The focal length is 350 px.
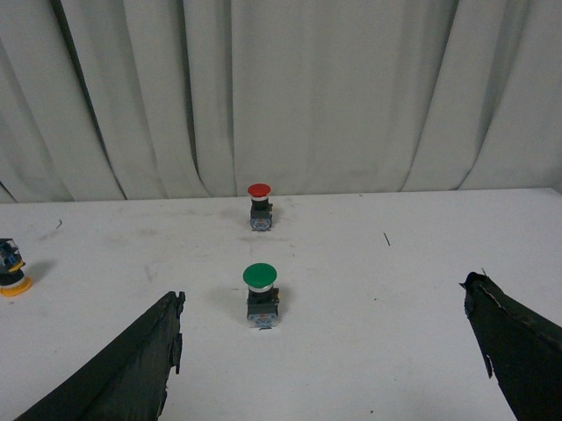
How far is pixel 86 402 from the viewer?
62 millimetres

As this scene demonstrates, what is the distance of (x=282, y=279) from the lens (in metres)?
0.495

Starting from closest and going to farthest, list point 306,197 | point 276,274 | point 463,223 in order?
point 276,274 < point 463,223 < point 306,197

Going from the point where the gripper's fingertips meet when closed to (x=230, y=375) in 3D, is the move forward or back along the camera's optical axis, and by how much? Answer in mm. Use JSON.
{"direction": "forward", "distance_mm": 267}

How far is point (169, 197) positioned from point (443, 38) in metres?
0.564

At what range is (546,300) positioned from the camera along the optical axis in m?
0.448

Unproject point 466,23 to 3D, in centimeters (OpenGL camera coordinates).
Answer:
(27.9, 28.9, -52.2)

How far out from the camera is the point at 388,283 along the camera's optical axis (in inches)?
18.95

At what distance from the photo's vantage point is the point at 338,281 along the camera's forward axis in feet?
1.598

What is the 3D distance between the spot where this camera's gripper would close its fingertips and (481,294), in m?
0.047

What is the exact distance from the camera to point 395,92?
579mm

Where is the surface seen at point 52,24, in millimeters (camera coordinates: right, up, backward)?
(-343, 284, -517)

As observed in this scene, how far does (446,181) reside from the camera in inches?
27.22

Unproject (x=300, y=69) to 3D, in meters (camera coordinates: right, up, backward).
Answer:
(0.030, 0.231, -0.555)

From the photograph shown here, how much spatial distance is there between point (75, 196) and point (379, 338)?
2.084 feet

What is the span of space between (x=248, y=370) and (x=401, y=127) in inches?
18.59

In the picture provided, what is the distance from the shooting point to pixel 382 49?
0.536 meters

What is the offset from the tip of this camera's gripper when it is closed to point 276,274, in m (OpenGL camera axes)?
(-0.014, -0.045, -0.290)

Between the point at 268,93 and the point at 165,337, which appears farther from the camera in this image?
the point at 268,93

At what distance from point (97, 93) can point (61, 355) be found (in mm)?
400

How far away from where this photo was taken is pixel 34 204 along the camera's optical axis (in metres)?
0.704

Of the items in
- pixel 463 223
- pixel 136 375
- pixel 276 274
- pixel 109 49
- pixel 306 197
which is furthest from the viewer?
pixel 306 197

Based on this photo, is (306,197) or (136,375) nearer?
(136,375)

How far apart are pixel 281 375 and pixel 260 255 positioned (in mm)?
208

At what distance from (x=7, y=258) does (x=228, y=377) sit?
0.340 metres

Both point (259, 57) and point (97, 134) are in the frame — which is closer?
point (259, 57)

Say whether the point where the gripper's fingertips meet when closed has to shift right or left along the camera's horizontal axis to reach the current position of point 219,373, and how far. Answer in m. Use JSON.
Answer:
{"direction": "left", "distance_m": 0.075}
